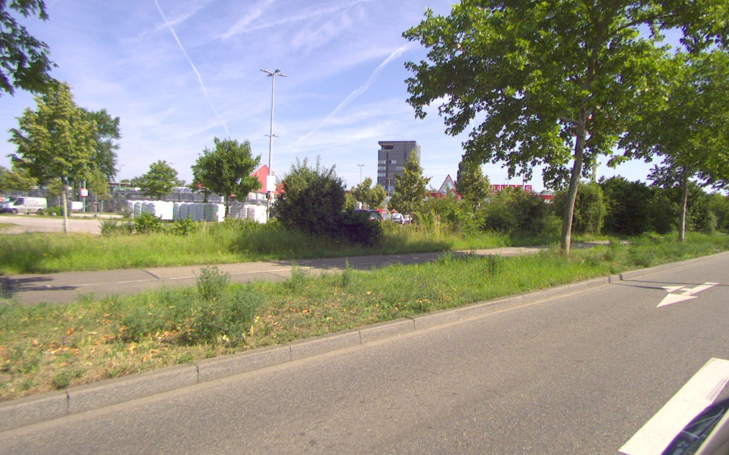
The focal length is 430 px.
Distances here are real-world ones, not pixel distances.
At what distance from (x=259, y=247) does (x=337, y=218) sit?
379 centimetres

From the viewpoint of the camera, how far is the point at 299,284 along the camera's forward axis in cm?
812

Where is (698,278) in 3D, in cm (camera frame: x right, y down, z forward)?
(876, 129, 1148)

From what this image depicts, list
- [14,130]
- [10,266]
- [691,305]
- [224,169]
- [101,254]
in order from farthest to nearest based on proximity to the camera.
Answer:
[224,169]
[14,130]
[101,254]
[10,266]
[691,305]

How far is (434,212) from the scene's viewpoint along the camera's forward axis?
23933mm

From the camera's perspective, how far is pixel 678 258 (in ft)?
51.1

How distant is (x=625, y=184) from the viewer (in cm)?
3752

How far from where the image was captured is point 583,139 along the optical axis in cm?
1545

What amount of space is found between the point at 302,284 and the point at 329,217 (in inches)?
334

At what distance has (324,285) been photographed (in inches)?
328

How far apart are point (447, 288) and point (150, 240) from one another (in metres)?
9.49

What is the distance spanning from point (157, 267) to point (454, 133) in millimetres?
11217

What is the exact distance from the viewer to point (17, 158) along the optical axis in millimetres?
16822

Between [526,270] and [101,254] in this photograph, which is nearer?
[526,270]

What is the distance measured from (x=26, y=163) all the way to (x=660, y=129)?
95.3 feet

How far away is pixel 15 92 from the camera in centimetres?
715

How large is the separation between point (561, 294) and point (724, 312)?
98.6 inches

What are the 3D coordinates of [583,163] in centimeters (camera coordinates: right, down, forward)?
(677, -191, 1339)

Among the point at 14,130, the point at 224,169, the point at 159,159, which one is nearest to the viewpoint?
the point at 14,130

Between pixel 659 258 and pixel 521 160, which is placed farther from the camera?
pixel 521 160

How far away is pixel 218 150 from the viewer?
116ft

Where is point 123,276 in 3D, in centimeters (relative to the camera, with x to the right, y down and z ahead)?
(-537, 105, 935)

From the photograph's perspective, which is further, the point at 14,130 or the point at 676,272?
the point at 14,130
